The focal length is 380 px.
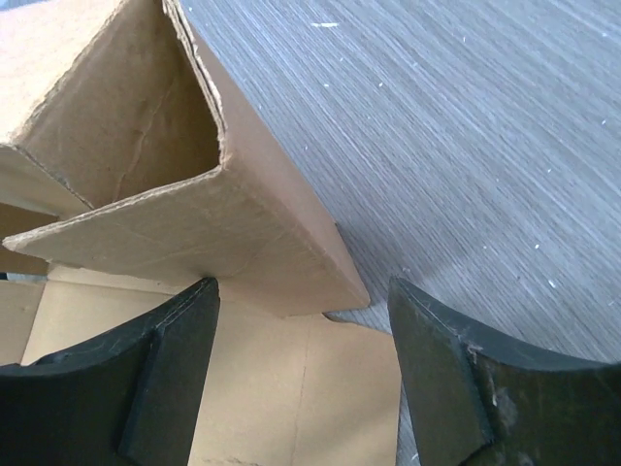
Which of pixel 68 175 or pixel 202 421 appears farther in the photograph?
pixel 202 421

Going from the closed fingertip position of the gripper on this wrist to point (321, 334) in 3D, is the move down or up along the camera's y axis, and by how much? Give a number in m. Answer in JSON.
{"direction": "down", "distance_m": 0.043}

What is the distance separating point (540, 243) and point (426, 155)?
0.280 feet

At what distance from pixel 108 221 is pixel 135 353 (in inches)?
1.37

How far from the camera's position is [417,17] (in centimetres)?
28.1

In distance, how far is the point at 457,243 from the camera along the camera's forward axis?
0.225m

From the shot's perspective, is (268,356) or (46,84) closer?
(46,84)

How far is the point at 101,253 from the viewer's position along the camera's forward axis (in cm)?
11.4

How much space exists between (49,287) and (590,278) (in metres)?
0.397

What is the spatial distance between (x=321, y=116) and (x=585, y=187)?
0.572 feet

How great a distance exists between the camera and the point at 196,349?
0.120 meters

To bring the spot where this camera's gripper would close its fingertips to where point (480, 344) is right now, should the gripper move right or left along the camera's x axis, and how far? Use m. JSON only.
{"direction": "right", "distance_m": 0.039}

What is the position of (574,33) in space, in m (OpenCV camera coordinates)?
(0.169, -0.128, 0.236)

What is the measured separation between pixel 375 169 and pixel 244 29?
197 millimetres

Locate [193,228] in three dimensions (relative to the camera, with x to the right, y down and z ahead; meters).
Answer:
(-0.030, -0.002, 0.103)

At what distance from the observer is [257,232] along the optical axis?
0.362 feet

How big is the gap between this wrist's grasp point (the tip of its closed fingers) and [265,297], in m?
0.044

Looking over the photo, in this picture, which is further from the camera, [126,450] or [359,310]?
[359,310]

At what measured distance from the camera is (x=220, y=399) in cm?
24.8

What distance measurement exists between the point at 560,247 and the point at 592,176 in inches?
1.76

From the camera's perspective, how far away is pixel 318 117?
28.6 centimetres

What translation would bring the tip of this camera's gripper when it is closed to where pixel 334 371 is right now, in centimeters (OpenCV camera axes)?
(2.0, 6.3, 7.9)

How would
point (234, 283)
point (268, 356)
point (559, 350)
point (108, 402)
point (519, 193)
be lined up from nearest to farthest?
point (108, 402), point (234, 283), point (559, 350), point (519, 193), point (268, 356)

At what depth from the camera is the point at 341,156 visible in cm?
27.0

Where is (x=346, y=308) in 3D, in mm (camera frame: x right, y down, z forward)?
(25, 43, 230)

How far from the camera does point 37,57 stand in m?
0.088

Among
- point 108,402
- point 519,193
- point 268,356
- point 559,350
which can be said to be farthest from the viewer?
point 268,356
